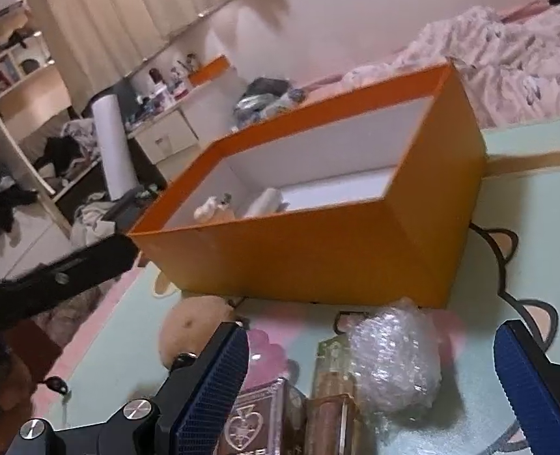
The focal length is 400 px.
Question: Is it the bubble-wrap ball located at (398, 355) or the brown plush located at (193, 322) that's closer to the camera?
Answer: the bubble-wrap ball

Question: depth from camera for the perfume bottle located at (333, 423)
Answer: 13.7 centimeters

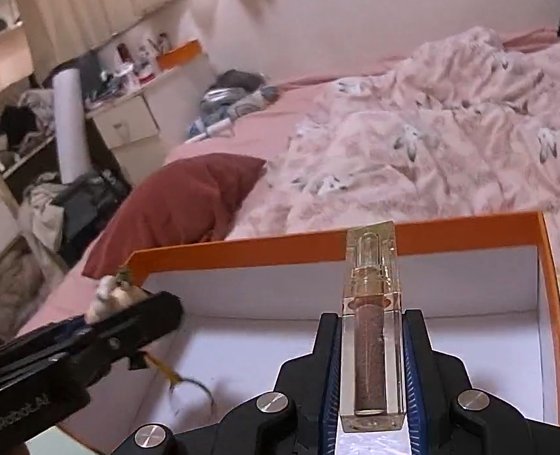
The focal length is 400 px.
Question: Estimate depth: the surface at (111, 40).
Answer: 178.9 centimeters

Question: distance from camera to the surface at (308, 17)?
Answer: 135.0 centimeters

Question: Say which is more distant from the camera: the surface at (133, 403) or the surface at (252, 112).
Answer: the surface at (252, 112)

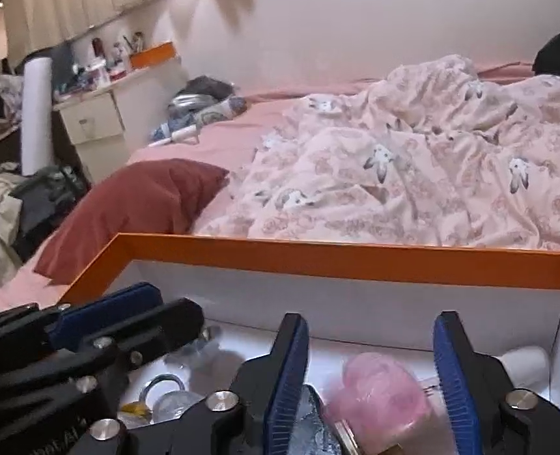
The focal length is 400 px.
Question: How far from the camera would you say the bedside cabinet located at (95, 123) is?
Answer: 143.9 centimeters

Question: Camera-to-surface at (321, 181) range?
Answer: 58.8 centimeters

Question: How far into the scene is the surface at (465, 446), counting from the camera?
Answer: 6.9 centimeters

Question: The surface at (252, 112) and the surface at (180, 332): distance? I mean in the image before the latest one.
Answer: 131.9 centimeters

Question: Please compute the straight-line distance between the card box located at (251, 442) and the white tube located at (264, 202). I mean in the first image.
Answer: 21.0 centimeters

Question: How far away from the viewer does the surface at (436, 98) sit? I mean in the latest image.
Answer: 87.2 centimeters

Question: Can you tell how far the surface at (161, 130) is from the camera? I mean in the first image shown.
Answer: 170.0 centimeters

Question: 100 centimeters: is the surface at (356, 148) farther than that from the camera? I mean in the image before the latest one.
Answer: no

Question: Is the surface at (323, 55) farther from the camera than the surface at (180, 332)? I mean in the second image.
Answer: yes

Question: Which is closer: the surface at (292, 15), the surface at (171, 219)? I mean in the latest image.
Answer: the surface at (171, 219)

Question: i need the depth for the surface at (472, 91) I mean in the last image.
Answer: 82.6 centimeters

